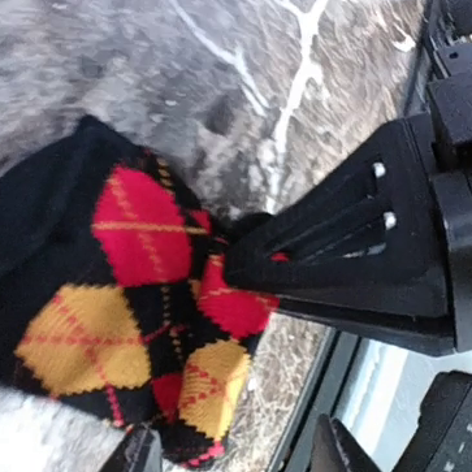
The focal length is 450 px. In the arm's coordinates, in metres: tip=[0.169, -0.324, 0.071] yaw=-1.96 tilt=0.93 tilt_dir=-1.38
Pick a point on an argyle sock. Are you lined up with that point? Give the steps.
Argyle sock: at (98, 307)
Spot straight below the gripper: (109, 383)
Offset right in the picture ≈ -0.002 m
Offset up in the picture ≈ 0.024 m
Picture right, in the arm's axes = (cos(yaw), sin(yaw)) = (cos(-1.96), sin(-1.96)) = (-0.379, -0.925)
Picture up, in the arm's axes = (-sin(yaw), cos(yaw)) = (0.925, -0.379)
Move = offset right * picture right + offset up * picture up = -0.002 * (-0.379, -0.925) + 0.024 * (0.925, -0.379) = (0.023, -0.007) m
Goal = tip + move = (0.169, -0.324) + (0.023, -0.007) = (0.192, -0.331) m
Distance to move = sqrt(0.023^2 + (-0.007)^2) = 0.024 m
Lined up (within 0.02 m)? 0.024 >= 0.02, so no
